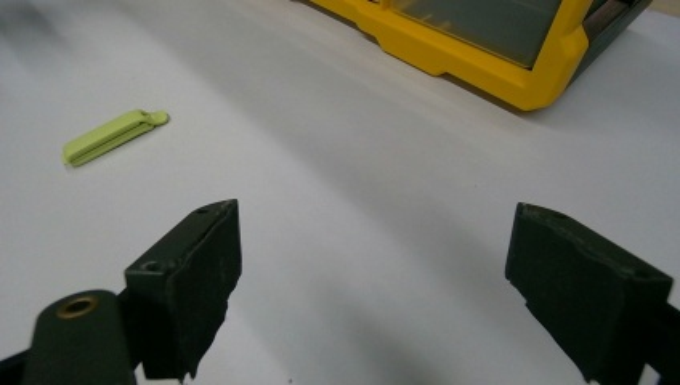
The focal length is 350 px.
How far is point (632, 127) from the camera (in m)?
0.21
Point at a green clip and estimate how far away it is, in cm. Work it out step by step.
Location: (135, 122)
Opposite edges: (107, 122), (119, 145)
Apparent span = sqrt((119 - 107)^2 + (145 - 122)^2) = 26 px
Physical span ≈ 1.6 cm
Distance from the camera = focal length * physical span / apparent span = 350 * 1.6 / 26 = 21.5 cm
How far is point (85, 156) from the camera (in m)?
0.22
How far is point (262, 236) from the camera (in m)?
0.18
